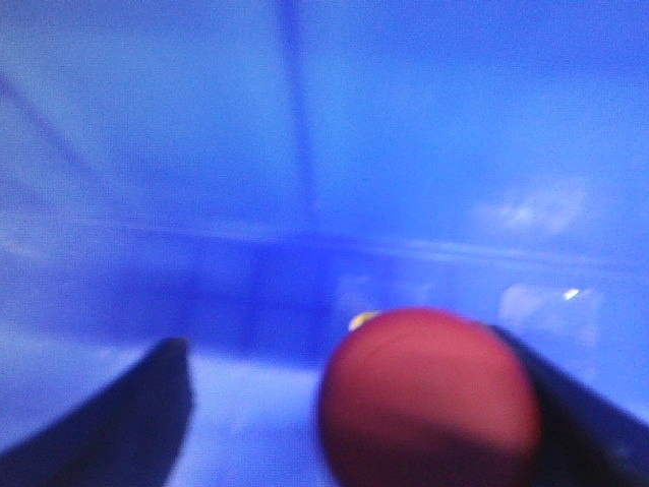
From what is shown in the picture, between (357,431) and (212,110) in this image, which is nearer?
(357,431)

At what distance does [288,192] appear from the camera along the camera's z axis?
0.141 metres

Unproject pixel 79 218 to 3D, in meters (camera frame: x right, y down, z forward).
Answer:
(-0.086, -0.009, 0.176)

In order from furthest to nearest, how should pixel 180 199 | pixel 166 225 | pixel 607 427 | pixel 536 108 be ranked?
pixel 166 225, pixel 180 199, pixel 536 108, pixel 607 427

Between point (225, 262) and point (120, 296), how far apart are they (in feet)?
0.122

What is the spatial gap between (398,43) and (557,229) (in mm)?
88

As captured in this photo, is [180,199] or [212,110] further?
[180,199]

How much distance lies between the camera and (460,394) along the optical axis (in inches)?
3.54

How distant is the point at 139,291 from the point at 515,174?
0.127 meters

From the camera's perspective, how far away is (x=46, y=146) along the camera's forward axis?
0.430 ft

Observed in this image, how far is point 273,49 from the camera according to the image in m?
0.090

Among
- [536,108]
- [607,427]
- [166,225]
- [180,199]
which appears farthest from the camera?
[166,225]

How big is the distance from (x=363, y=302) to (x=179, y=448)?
81mm

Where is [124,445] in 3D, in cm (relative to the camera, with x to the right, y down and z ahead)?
(-3.2, 3.3, 8.2)

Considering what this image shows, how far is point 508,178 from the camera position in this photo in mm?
122

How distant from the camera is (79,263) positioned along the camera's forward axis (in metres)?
0.177

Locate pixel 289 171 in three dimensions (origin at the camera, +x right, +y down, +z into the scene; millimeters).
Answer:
(-9, -19, 130)

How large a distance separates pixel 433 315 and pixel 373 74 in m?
0.049

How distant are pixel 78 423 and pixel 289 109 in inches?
2.74

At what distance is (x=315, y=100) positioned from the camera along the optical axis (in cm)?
10.2

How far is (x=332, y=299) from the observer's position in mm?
171

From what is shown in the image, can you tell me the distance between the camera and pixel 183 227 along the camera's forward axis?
175 millimetres

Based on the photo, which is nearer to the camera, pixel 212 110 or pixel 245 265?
pixel 212 110
